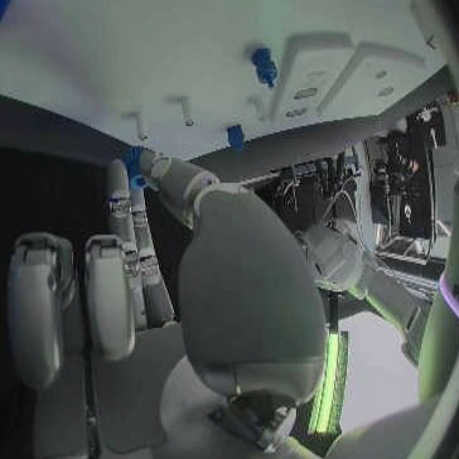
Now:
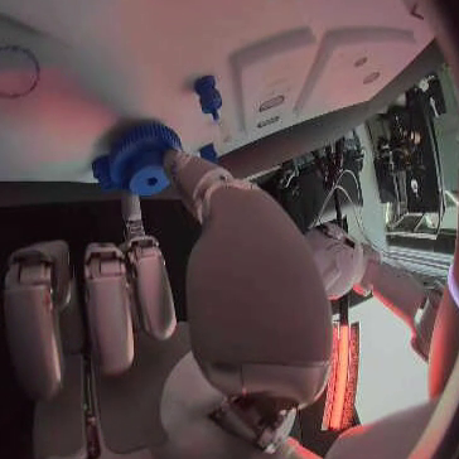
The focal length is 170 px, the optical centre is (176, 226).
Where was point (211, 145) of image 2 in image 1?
[239, 127]
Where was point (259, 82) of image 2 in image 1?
[303, 69]
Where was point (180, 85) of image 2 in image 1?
[242, 51]
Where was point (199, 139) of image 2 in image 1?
[234, 116]
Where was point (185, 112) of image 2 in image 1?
[235, 81]
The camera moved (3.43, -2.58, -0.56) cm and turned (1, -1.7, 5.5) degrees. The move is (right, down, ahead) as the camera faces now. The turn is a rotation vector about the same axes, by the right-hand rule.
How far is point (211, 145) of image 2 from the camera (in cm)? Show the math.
In image 1: (239, 127)
Lens distortion: too large to triangulate
Depth by eye ≈ 19.2 cm
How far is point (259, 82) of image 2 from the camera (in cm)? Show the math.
In image 1: (303, 69)
Lens distortion: too large to triangulate
Depth by eye ≈ 9.3 cm
